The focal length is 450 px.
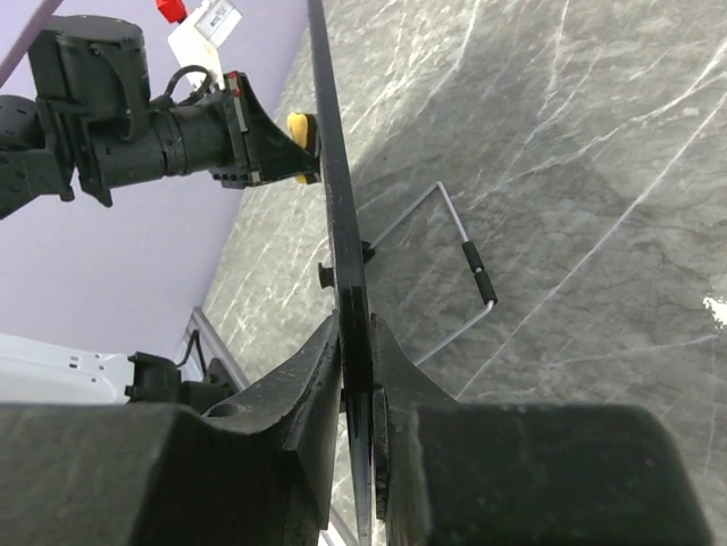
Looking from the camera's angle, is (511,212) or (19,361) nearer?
(511,212)

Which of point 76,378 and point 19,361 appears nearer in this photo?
point 19,361

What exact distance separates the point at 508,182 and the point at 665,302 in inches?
5.89

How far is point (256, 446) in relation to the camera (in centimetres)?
4.5

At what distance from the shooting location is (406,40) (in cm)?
53.0

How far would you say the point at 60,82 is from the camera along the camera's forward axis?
11.98 inches

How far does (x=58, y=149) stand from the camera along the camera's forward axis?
1.059 feet

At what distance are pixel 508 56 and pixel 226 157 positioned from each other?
26.5 cm

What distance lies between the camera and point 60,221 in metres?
0.71

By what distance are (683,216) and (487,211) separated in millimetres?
141

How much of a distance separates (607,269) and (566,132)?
11.1 centimetres

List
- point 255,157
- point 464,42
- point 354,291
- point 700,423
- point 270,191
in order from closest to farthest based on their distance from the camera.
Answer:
point 354,291 < point 700,423 < point 255,157 < point 464,42 < point 270,191

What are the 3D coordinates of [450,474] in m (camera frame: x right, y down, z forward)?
(0.005, 0.014, 0.031)

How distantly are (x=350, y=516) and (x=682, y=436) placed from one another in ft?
0.92

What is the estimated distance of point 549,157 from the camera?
1.086ft

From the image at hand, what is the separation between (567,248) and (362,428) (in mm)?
228

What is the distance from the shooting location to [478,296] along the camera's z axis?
34.8cm

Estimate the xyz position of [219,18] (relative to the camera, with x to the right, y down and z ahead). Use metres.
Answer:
(-0.126, -0.207, 0.364)

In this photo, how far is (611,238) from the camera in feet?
0.92

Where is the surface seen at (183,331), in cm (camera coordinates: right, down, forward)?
(-37.1, 11.8, 87.2)

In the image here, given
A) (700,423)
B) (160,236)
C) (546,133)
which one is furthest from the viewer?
(160,236)

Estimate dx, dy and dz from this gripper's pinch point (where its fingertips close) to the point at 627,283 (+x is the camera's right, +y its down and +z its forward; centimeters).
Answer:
(15.8, -1.1, 11.6)

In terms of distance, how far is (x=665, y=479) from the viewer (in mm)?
31

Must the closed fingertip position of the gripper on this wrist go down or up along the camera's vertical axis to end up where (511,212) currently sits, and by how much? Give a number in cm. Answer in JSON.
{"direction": "up", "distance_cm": 6.4}

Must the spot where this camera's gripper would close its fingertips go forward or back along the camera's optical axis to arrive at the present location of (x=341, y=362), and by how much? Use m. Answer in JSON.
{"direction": "back", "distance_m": 0.023}

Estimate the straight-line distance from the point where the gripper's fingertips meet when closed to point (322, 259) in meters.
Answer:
0.40
